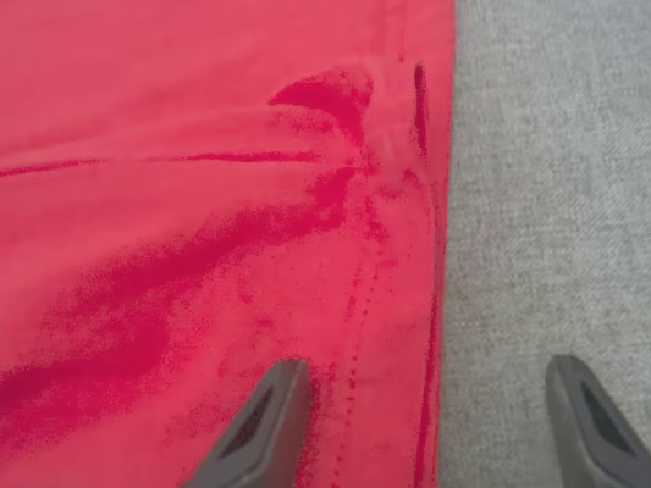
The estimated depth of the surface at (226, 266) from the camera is 13.2 cm.
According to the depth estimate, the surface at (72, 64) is 18.3 cm from the camera.
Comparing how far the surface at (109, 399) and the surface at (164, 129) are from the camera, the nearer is the surface at (109, 399).
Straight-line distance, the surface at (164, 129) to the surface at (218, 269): 3.6 cm.
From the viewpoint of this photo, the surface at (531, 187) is 12.5 cm away.
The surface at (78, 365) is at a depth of 12.5 cm.
